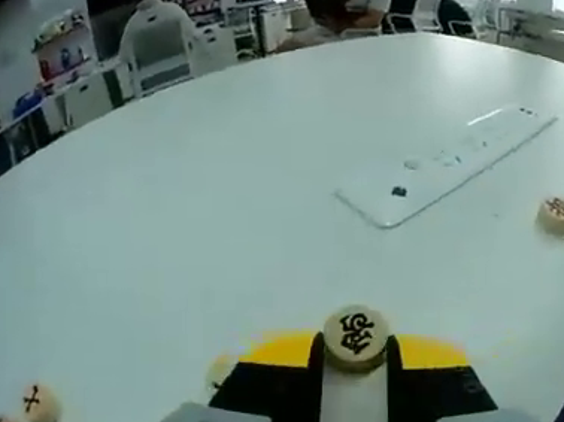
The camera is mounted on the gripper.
Estimate the real-world distance between the white table at column 218, row 196 and point column 494, row 111. Use m.

0.311

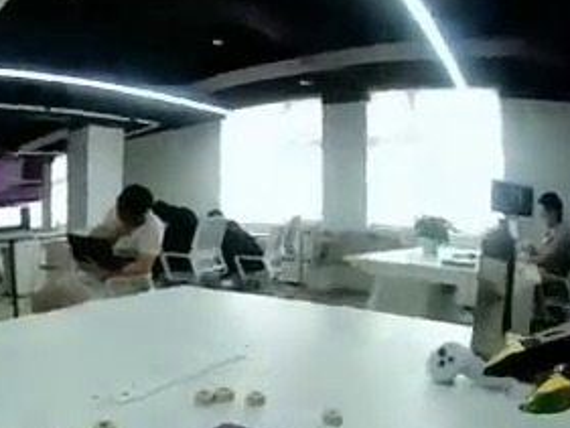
Estimate the real-world distance between point column 57, row 209 and point column 435, row 140. Use m.

5.448

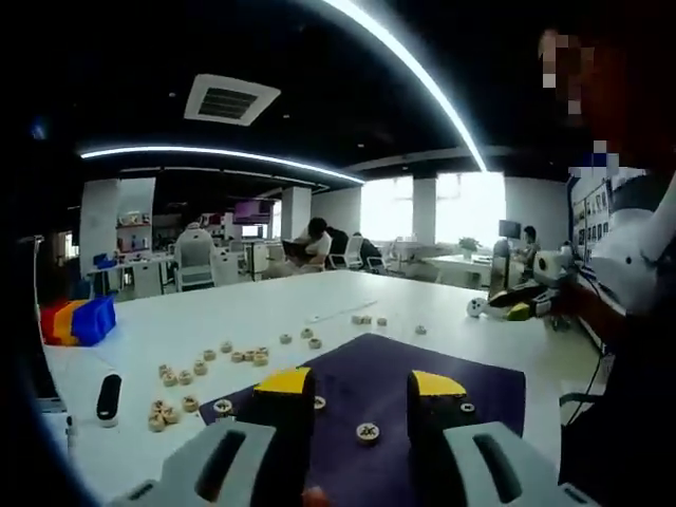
Estimate the real-world distance between the white table at column 243, row 317 and the purple chessboard at column 454, row 364. Use m.

0.543

